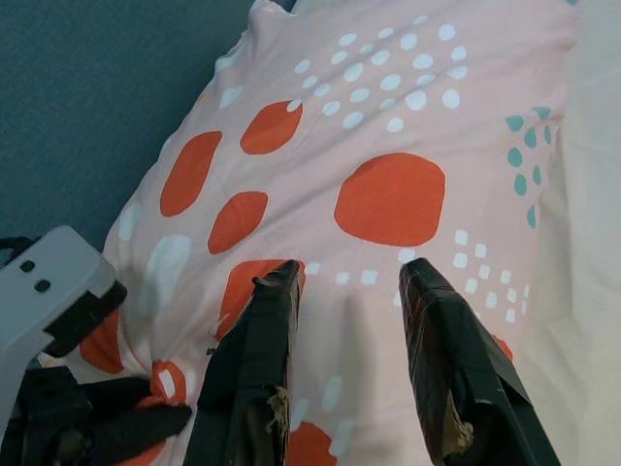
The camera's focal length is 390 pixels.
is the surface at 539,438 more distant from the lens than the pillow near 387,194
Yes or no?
no
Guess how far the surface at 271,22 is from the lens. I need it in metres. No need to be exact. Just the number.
0.29
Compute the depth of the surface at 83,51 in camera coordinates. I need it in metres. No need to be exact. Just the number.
0.34
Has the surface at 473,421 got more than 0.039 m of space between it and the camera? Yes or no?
yes
